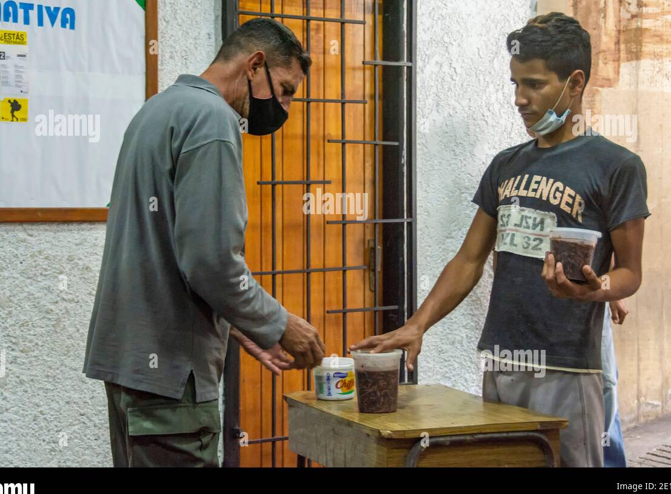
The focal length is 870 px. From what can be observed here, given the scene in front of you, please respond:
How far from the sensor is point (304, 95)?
4.47 m

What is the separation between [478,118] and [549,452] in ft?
8.89

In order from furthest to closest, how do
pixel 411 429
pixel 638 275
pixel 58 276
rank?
1. pixel 58 276
2. pixel 638 275
3. pixel 411 429

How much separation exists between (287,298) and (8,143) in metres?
1.56

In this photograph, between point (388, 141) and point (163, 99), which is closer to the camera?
point (163, 99)

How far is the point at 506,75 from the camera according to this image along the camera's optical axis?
16.1ft

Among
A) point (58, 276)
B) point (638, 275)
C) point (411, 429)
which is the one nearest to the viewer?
point (411, 429)

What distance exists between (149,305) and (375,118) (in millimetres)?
2557

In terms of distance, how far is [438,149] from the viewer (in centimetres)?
475

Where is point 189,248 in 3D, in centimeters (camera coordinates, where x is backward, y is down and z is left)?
(-235, 0, 40)

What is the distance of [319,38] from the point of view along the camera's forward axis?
450 centimetres

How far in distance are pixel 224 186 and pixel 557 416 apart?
1.29m

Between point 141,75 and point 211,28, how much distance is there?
16.1 inches

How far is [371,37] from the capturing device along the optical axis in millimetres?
4677

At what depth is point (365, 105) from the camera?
469cm

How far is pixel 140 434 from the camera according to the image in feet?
7.96

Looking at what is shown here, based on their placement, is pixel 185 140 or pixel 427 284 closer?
pixel 185 140

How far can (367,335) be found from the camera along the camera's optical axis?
476cm

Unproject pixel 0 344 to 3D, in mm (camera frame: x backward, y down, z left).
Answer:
(-3765, 421, 1452)

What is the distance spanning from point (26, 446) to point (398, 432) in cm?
220

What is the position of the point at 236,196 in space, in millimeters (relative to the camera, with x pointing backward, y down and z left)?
(-2396, -139, 276)

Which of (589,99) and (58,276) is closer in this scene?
(58,276)
